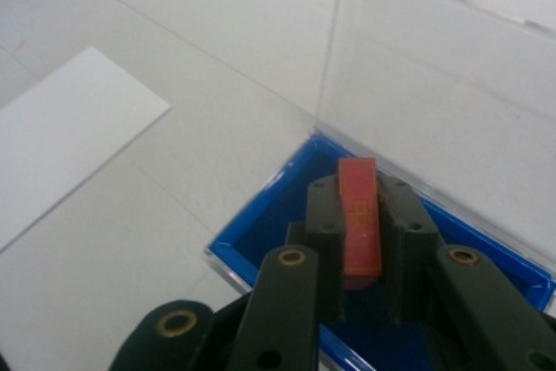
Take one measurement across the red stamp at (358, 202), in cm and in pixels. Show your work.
Physical size ≈ 3.9 cm
Edges: (356, 157), (363, 282)
Apparent size = √((363 − 356)² + (282 − 157)²) = 125 px
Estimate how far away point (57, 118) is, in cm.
23.0
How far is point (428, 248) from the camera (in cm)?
7.5
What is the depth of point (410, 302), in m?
0.077
